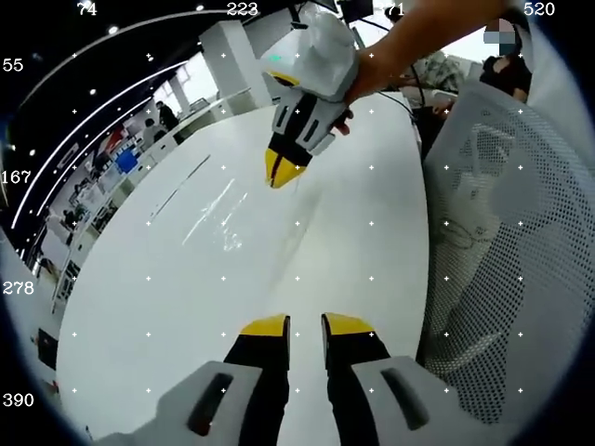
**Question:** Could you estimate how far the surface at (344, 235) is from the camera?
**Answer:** roughly 224 millimeters

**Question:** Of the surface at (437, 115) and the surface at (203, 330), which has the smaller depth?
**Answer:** the surface at (203, 330)

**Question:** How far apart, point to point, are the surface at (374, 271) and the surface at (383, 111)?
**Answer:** roughly 484 millimeters

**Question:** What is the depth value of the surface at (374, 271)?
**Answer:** roughly 185 millimeters

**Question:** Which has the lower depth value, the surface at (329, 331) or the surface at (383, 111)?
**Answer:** the surface at (329, 331)

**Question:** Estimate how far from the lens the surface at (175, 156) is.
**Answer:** roughly 789 millimeters

